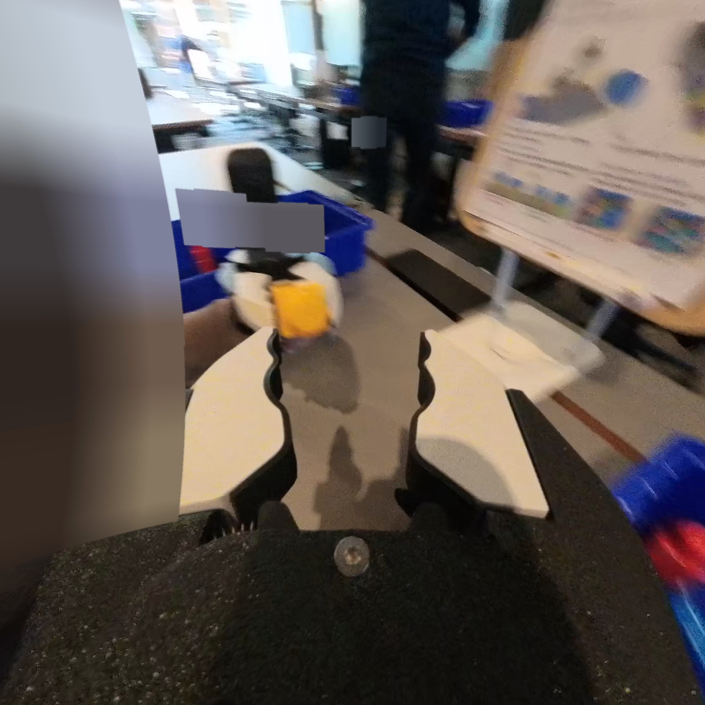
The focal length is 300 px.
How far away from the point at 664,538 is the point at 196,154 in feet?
6.456

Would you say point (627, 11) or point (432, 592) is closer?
point (432, 592)

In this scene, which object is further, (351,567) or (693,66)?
(693,66)

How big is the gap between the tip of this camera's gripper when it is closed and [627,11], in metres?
0.431

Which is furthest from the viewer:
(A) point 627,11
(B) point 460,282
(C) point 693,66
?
(B) point 460,282

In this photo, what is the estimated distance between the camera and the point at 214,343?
372 mm

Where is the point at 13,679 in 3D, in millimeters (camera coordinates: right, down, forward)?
(-46, 44, 40)

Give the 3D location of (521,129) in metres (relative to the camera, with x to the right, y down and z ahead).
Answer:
(0.212, -0.279, 0.370)

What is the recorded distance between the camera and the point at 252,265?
0.883 ft

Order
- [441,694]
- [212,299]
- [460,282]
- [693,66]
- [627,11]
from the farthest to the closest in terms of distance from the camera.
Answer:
1. [460,282]
2. [212,299]
3. [627,11]
4. [693,66]
5. [441,694]

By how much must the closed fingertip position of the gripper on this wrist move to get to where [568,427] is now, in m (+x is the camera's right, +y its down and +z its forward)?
(0.279, 0.107, 0.238)

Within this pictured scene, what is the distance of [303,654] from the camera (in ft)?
0.128

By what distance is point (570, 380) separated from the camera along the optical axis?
1.422ft

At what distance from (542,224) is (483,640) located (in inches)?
17.28

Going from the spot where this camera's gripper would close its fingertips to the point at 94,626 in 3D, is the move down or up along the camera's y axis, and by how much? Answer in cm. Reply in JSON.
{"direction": "down", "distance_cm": 5.1}

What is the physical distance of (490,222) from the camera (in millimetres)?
421

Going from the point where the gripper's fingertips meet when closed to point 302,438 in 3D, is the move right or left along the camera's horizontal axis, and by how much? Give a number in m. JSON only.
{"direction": "left", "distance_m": 0.063}

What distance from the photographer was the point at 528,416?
8.0 cm

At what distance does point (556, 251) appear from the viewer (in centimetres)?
35.7

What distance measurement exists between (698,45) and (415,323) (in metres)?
0.393

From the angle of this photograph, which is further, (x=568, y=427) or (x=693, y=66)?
(x=568, y=427)

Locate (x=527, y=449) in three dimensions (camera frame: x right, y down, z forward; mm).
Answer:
(42, 23, 71)

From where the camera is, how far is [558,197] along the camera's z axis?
34.8 cm

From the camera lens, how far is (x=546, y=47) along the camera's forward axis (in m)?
0.336

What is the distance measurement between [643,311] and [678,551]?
21.8 cm

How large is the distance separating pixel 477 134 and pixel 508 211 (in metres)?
1.719

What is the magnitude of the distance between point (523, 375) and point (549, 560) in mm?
445
